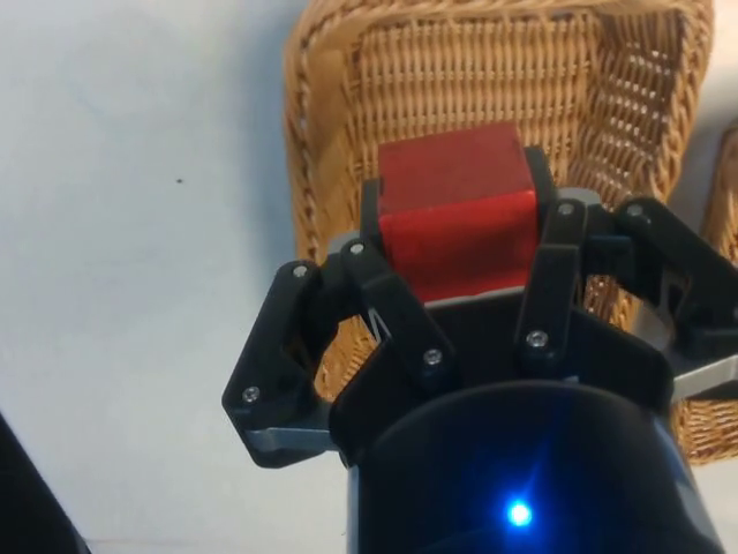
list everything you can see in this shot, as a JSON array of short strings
["red block", "black robot gripper", "blue light", "wicker baskets", "white tabletop"]
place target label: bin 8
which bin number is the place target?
The place target is bin 8.
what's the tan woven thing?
It's a wicker basket.
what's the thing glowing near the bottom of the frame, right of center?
a blue indicator light
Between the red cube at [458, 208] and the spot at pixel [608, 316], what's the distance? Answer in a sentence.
Taking depth into account, the red cube at [458, 208] and the spot at pixel [608, 316] are 27.9 centimetres apart.
